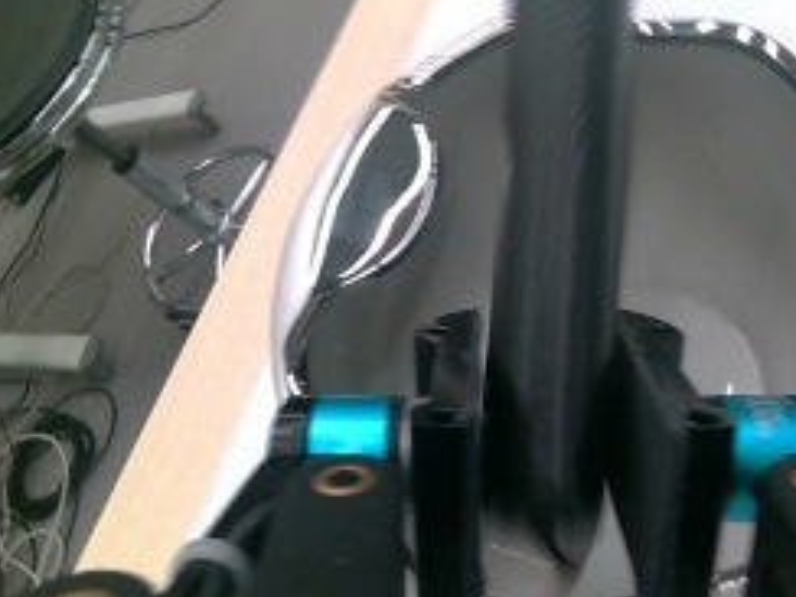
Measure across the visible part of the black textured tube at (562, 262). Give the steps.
Real size ≈ 1.6 cm
Edges: (498, 258), (618, 267)
Size in pixels = √((618 - 498)² + (267 - 258)²) = 120 px
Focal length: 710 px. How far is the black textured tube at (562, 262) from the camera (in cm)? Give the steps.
Distance = focal length × real size / size in pixels = 710 × 1.6 / 120 = 9.5 cm
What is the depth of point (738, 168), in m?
0.163
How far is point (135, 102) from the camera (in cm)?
160.5
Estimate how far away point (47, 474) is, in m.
1.300
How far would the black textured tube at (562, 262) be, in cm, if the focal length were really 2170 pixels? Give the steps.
Distance = focal length × real size / size in pixels = 2170 × 1.6 / 120 = 28.9 cm
